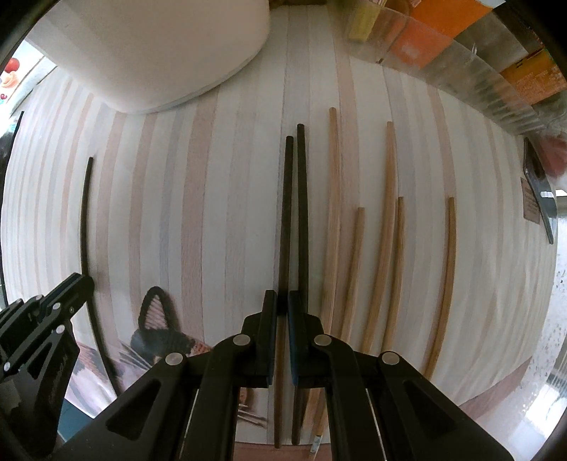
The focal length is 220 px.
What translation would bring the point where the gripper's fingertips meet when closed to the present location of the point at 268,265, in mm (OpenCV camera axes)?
(-9, -25, -13)

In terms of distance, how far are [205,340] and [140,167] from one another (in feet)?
0.40

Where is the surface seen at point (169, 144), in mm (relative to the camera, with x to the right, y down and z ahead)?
(-75, -65, 121)

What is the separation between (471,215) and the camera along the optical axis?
116 mm

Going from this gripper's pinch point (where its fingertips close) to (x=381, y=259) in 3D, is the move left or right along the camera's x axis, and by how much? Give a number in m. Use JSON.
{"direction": "right", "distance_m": 0.054}

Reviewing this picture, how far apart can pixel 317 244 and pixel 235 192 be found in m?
0.05

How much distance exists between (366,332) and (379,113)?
5.42 inches

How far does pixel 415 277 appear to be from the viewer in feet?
0.39

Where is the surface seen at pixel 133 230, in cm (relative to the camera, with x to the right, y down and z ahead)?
(-10.1, -0.8, 12.2)

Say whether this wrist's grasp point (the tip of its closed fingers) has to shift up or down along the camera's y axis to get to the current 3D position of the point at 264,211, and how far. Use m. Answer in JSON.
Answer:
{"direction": "up", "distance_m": 0.053}

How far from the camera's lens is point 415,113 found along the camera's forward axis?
0.11 m

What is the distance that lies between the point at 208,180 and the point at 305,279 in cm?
7.6

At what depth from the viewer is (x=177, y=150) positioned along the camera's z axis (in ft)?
0.40

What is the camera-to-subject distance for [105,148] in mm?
122

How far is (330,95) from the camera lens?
0.11 metres

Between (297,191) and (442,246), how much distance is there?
100mm

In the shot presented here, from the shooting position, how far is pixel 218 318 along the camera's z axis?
0.12 meters

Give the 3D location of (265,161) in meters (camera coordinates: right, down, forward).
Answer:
(-0.010, -0.044, 0.114)

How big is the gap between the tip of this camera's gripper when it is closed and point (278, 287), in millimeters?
19

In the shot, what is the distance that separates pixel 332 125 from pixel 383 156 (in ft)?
0.12

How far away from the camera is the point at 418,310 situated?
4.65 inches

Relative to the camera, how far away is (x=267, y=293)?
0.359 feet
